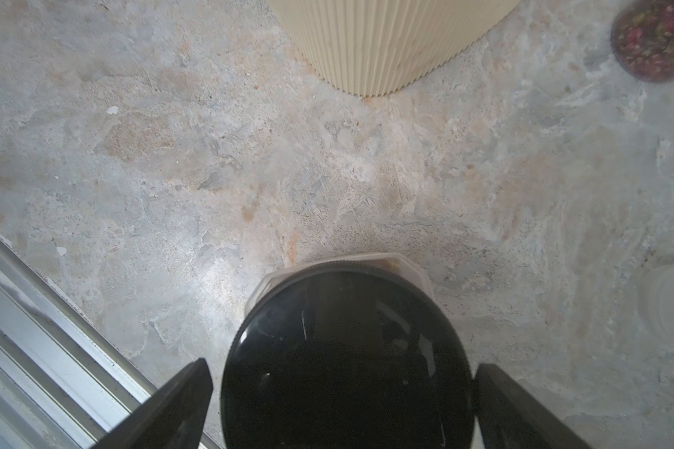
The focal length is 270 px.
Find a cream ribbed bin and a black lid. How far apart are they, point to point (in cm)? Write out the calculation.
Cream ribbed bin: at (378, 18), depth ≈ 13.9 cm
Black lid: at (348, 368), depth ≈ 9.3 cm
Gap across the image ≈ 14.2 cm
Depth gap = 13.9 − 9.3 = 4.6 cm
Straight-line distance = √(gap across the image² + depth gap²) = √(14.2² + 4.6²) = 14.9 cm
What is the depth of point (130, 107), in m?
0.224
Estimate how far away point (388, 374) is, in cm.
9.2
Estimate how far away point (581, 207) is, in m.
0.204
